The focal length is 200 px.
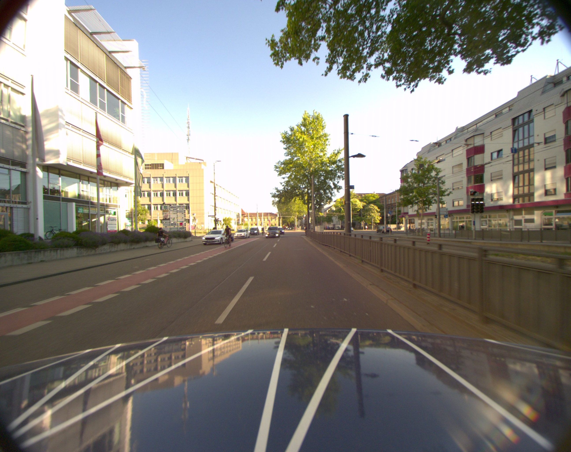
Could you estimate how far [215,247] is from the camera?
57.5 ft

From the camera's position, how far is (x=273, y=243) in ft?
63.7

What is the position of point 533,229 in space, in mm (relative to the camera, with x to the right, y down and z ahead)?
(28016, 100, 22726)

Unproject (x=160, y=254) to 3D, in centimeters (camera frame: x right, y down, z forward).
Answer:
(-864, 176, 1372)

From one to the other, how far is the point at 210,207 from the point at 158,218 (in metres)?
17.5

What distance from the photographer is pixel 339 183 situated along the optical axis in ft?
84.8

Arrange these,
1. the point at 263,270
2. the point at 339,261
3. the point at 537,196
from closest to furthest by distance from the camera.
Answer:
the point at 263,270 < the point at 339,261 < the point at 537,196

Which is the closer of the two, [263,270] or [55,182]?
[263,270]

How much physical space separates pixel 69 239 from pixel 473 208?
1150 inches

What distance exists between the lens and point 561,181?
2042 centimetres

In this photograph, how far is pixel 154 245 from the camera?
685 inches

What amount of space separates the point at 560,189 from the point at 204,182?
246 feet

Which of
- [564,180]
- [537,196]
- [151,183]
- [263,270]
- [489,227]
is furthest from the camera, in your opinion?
[151,183]

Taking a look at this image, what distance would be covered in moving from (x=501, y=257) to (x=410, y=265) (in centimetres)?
1008

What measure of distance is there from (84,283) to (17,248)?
17.9ft

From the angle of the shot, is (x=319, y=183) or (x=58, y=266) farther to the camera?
(x=319, y=183)

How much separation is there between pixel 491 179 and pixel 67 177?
51237 mm

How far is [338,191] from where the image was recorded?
26626 millimetres

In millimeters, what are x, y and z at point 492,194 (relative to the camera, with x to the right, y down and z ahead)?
(27928, -4523, 27277)

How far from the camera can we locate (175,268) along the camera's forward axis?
8.85m

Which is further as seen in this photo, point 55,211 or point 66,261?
point 55,211

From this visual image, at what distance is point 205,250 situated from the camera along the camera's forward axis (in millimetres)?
15630

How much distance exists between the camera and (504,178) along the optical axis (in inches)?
1010
